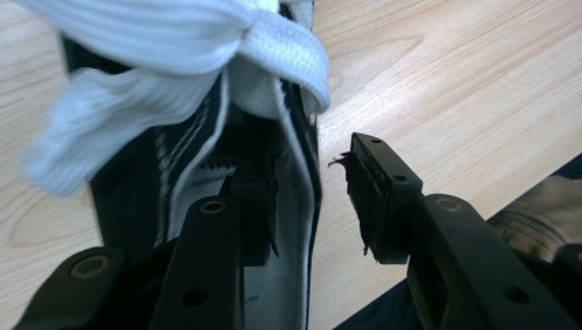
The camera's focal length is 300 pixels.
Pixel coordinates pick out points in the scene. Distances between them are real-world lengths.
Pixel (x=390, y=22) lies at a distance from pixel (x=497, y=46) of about 7.3 cm.
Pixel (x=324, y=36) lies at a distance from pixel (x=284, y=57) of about 6.8 cm.
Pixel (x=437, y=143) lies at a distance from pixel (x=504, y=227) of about 16.8 cm.
